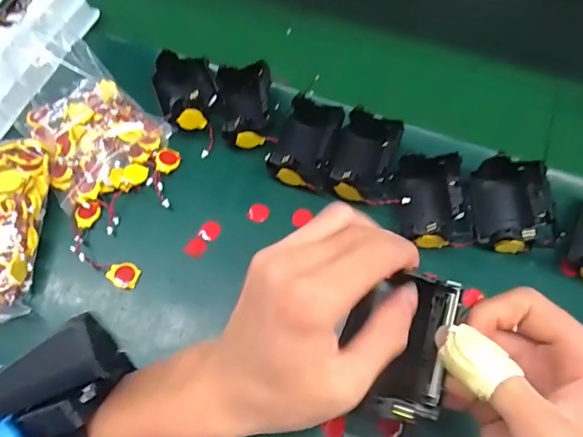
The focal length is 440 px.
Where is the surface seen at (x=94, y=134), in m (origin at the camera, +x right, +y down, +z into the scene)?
(-0.170, -0.073, 0.385)

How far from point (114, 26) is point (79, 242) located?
1001 mm

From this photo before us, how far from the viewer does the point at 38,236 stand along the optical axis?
351mm

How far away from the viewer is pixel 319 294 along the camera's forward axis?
188 mm

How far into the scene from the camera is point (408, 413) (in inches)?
8.21

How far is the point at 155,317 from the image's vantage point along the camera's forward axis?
0.33 m

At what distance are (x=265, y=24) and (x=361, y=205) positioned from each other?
1.15 meters

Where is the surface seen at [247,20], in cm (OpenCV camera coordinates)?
(-13.3, -59.4, 133.1)

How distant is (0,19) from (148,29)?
88.5cm

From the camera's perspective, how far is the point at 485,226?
35.2 cm

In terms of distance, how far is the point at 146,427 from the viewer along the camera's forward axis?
0.743 feet

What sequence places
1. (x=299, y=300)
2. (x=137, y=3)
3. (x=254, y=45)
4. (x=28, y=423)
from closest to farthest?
1. (x=299, y=300)
2. (x=28, y=423)
3. (x=137, y=3)
4. (x=254, y=45)

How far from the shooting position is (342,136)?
14.99 inches

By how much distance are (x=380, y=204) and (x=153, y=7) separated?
3.644 ft

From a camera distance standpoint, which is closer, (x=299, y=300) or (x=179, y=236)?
(x=299, y=300)

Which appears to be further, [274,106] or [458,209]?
[274,106]

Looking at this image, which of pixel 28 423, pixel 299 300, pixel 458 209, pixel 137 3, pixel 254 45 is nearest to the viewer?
pixel 299 300

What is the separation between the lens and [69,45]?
43.9cm

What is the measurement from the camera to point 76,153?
378 mm

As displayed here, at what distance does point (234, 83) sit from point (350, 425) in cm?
28.6

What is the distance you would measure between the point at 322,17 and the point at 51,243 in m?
1.21

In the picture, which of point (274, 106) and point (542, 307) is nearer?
point (542, 307)

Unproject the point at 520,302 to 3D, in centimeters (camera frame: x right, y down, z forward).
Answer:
(11.8, 4.3, 22.8)
